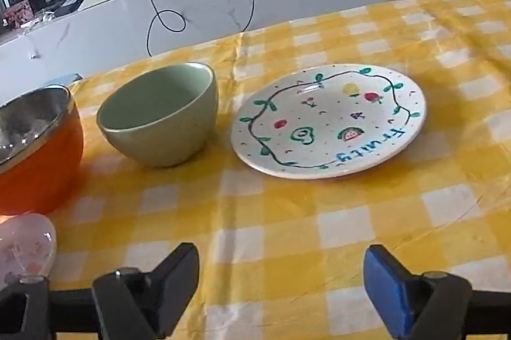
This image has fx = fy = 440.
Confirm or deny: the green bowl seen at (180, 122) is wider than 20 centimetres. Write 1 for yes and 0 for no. 0
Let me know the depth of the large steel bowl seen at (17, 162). The large steel bowl seen at (17, 162) appears at a camera distance of 25.4 centimetres.
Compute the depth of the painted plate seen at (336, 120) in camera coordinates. The z-distance from the camera to the painted plate seen at (336, 120) is 30.7 centimetres.
